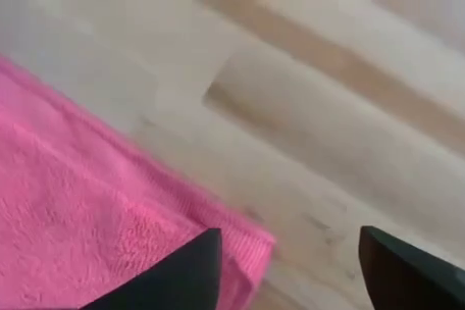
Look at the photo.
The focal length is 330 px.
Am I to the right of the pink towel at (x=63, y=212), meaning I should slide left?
Yes.
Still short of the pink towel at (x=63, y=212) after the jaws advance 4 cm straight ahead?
Yes.
